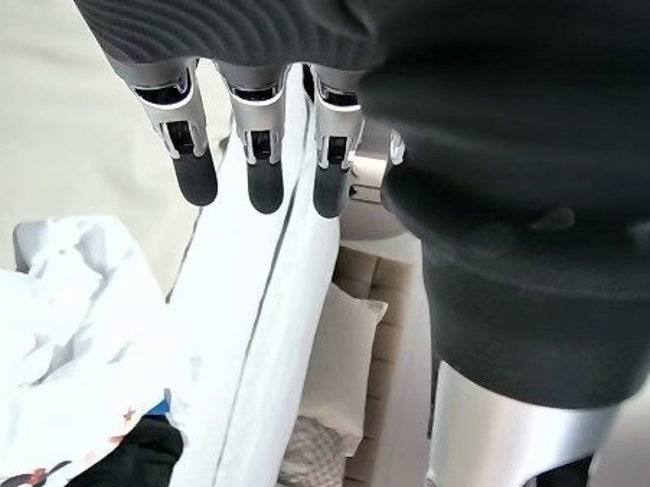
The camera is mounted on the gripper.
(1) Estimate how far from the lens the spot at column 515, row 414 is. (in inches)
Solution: 2.3
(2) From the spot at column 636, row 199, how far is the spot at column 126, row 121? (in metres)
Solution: 0.517
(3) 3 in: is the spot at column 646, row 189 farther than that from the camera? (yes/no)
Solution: no
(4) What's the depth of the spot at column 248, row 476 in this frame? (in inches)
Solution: 45.1
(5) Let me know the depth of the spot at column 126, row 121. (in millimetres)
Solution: 491
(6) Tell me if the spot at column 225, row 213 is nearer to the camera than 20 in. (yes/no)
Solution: no
